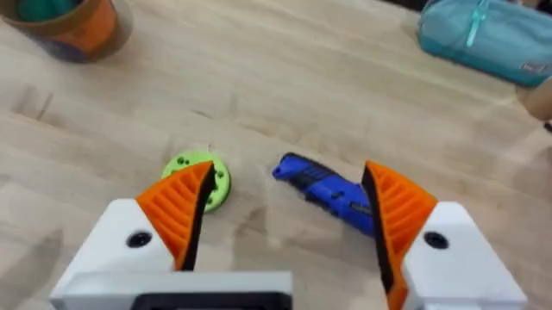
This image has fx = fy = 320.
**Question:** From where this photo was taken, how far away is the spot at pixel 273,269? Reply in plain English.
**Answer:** Its depth is about 16.6 inches.

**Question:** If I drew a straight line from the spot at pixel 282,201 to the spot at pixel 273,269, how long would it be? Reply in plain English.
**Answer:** Approximately 3.6 inches.

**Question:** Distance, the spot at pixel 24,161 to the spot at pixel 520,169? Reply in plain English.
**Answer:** Around 28.8 inches.

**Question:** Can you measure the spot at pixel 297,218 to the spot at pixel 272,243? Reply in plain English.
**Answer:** That's roughly 1.9 inches.

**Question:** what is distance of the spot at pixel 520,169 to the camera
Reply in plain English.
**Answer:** About 19.3 inches from the camera.

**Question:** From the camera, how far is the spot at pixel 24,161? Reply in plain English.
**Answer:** Maybe 17.3 inches.

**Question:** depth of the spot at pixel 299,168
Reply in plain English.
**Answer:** Roughly 16.7 inches.

